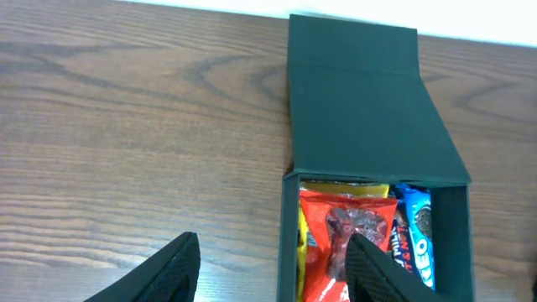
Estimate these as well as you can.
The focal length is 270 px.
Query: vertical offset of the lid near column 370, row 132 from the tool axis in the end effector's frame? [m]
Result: 0.050 m down.
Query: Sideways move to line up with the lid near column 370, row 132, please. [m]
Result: 0.118 m to the right.
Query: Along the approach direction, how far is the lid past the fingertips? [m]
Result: About 0.230 m.
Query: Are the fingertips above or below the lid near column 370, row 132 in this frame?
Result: Below.
